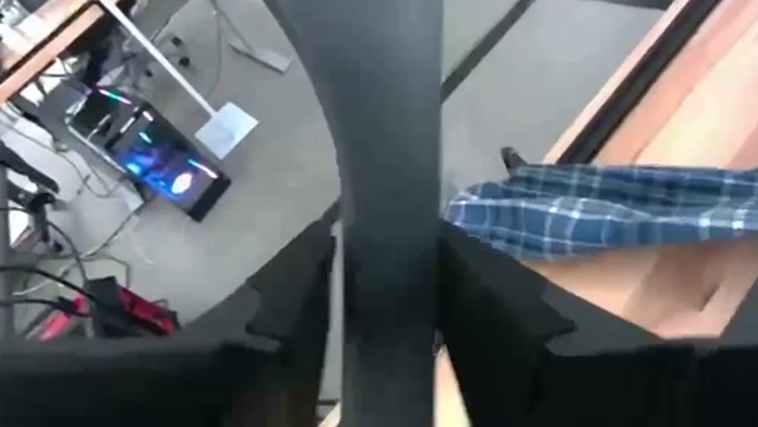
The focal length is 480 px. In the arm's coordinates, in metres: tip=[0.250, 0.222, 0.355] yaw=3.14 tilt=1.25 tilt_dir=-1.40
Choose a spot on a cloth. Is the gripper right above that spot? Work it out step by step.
Cloth: at (567, 210)
Spot straight below the gripper: (385, 247)
Offset right in the picture ~ 0.068 m
Offset up in the picture ~ 0.229 m
Picture right, in the arm's axes = (cos(yaw), sin(yaw)) = (cos(3.14), sin(3.14)) = (-1.000, 0.002)
Picture up, in the arm's axes = (-sin(yaw), cos(yaw)) = (-0.002, -1.000)
Move = offset right * picture right + offset up * picture up = 0.068 * (-1.000, 0.002) + 0.229 * (-0.002, -1.000) = (-0.068, -0.229) m
Target = tip + move = (0.250, 0.222) + (-0.068, -0.229) = (0.182, -0.007) m
Distance to move = sqrt((-0.068)**2 + (-0.229)**2) = 0.239 m
Lined up (within 0.02 m)? 0.239 >= 0.02, so no
